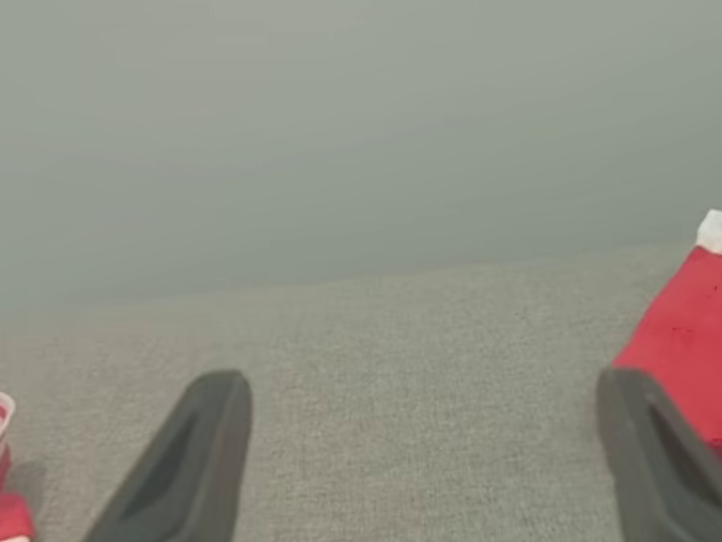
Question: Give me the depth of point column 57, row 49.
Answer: 0.624 metres or so.

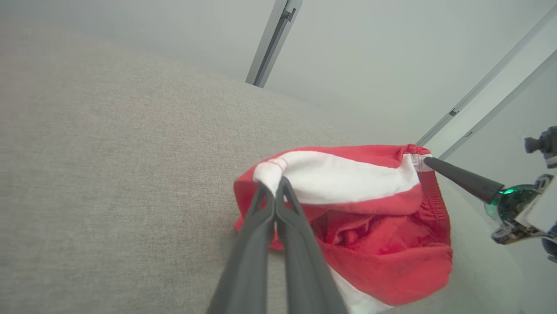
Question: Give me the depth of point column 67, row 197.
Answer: 0.121 metres or so.

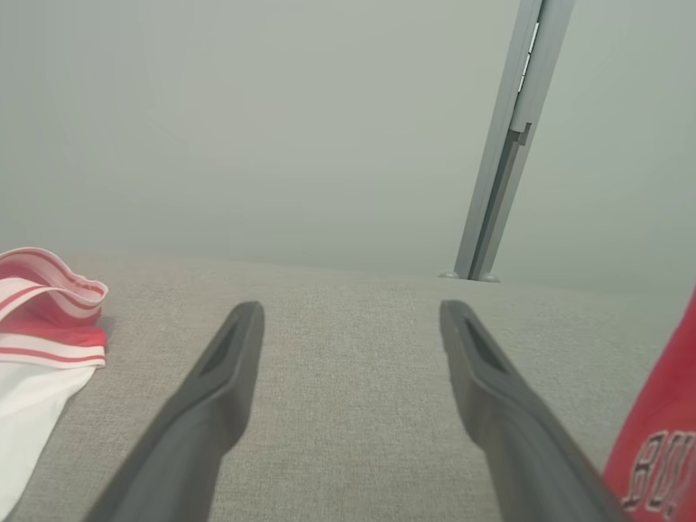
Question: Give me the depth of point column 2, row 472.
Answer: 0.202 metres or so.

